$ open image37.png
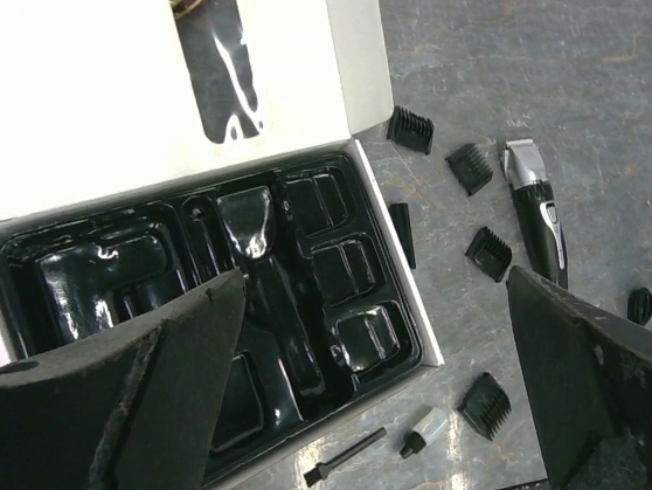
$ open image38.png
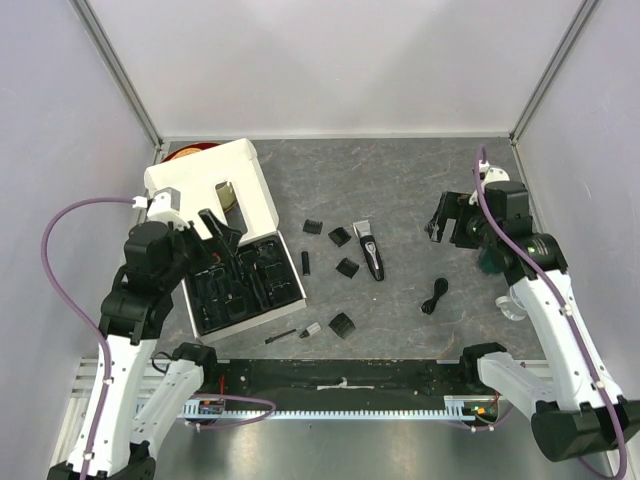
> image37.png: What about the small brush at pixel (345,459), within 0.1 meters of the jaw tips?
no
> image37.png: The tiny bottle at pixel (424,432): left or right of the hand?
right
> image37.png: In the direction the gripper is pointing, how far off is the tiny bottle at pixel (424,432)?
approx. 0.036 meters
